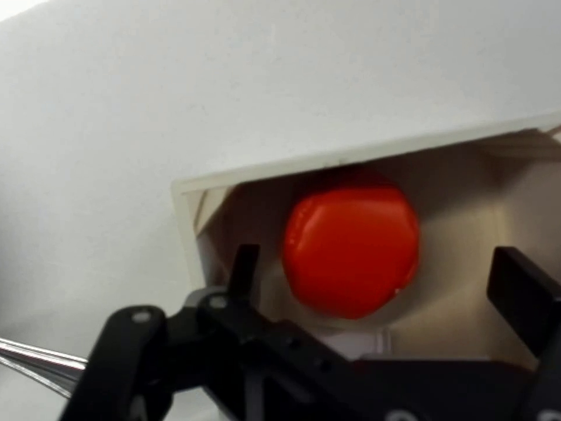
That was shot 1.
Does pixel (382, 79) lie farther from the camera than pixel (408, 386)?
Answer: yes
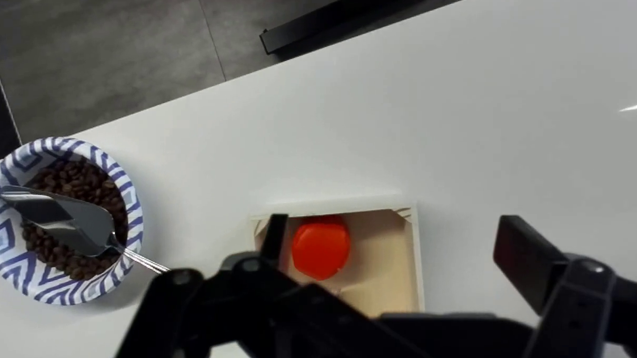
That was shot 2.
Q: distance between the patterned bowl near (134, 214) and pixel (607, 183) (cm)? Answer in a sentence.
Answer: It comes to 41.3 centimeters.
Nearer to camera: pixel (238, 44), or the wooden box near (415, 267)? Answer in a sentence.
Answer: The nearer one is the wooden box near (415, 267).
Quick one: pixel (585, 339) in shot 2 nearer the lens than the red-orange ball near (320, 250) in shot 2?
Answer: yes
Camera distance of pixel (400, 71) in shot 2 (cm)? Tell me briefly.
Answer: 34.7 centimeters, roughly.
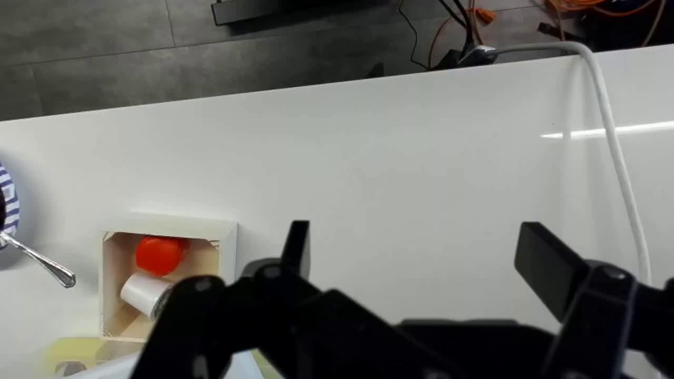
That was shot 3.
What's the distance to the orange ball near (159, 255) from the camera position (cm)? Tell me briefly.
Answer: Somewhere near 43.0 centimeters.
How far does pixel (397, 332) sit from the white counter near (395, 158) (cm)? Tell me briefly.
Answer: About 38.8 centimeters, straight-line.
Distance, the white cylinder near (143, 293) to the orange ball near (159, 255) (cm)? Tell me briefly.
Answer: Close to 5.4 centimeters.
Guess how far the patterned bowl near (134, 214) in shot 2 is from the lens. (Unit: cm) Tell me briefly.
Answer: Somewhere near 33.7 centimeters.
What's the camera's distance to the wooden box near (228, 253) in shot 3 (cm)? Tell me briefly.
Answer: 43.6 centimeters, roughly.
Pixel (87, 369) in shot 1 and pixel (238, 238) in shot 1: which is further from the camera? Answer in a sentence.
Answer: Pixel (238, 238) in shot 1 is farther.
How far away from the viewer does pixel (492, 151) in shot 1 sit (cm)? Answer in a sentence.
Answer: The depth is 18.0 centimeters.
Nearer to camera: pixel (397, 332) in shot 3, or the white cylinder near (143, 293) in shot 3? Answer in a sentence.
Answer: Pixel (397, 332) in shot 3 is in front.
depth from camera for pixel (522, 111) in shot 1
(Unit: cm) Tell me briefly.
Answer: 18.7 centimeters from the camera.
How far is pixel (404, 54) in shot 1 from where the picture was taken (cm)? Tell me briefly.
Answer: Approximately 18.5 centimeters.
